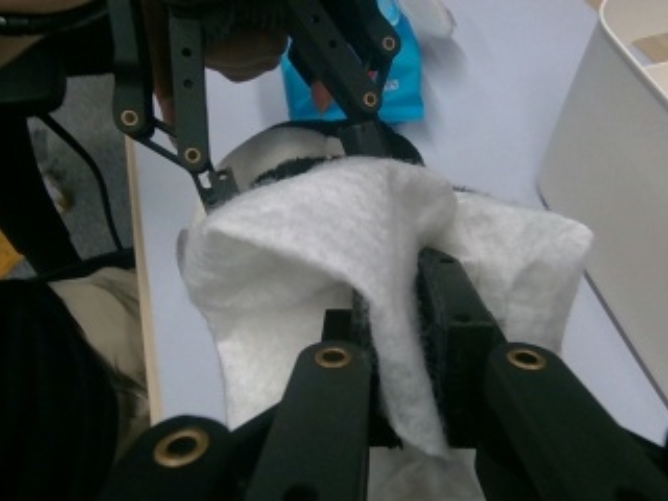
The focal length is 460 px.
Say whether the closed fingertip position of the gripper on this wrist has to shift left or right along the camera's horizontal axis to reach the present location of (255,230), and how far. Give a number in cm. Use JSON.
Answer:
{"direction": "left", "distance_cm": 2.9}

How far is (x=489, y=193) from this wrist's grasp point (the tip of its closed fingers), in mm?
281

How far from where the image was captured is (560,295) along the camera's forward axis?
0.339ft

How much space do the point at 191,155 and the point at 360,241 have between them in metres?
0.099

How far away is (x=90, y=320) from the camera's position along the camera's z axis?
1.394ft

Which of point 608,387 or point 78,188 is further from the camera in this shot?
point 78,188

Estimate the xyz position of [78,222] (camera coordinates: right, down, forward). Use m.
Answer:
(-0.680, -0.075, 1.239)

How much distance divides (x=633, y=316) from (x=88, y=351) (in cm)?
42.6

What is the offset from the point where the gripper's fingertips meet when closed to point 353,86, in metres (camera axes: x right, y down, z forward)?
(-0.007, -0.067, 0.055)

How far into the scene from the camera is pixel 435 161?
38.6cm

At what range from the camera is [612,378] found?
27.9 centimetres

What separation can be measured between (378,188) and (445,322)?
0.028 metres

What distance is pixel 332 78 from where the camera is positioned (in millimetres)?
168

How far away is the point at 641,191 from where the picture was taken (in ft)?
0.775

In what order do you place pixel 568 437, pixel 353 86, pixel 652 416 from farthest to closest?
pixel 652 416 → pixel 353 86 → pixel 568 437

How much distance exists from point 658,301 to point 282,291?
0.801 feet

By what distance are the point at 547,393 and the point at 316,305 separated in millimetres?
58

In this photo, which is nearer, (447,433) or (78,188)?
(447,433)

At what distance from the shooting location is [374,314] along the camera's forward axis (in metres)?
0.081

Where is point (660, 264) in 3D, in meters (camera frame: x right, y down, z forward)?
(0.178, 0.007, 0.237)

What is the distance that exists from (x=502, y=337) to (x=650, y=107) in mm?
205

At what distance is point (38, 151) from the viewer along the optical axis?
4.539ft

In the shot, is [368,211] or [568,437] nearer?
[568,437]

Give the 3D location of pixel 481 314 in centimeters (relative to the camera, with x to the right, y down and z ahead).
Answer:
(2.6, 1.1, 7.8)

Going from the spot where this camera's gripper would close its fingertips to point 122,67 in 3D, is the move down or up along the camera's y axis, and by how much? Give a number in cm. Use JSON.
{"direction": "up", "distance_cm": 6.8}

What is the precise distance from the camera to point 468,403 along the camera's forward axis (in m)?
0.077

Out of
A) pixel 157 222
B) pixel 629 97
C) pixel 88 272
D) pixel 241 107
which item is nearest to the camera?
pixel 629 97
